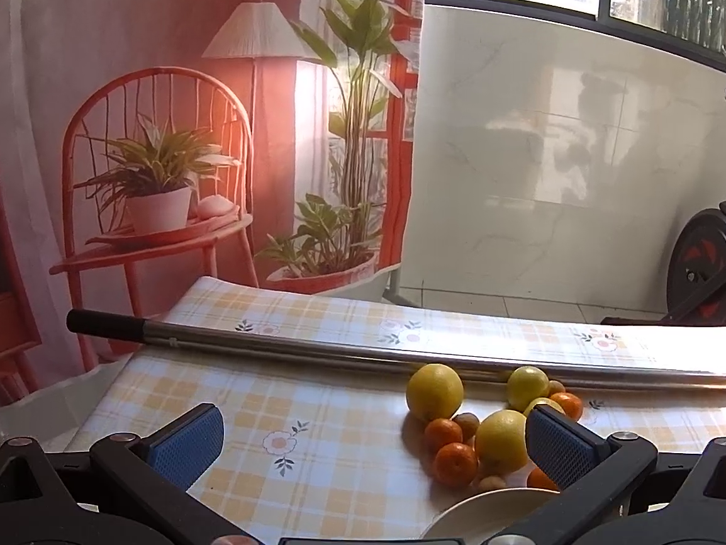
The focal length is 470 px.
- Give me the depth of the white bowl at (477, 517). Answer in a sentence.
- Along the camera's viewing axis, the white bowl at (477, 517) is 34.1 cm out.
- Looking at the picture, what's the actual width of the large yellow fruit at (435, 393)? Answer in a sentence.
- The real width of the large yellow fruit at (435, 393) is roughly 5.6 cm.
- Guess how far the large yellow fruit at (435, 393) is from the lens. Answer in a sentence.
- The image puts the large yellow fruit at (435, 393) at a depth of 43.5 cm.
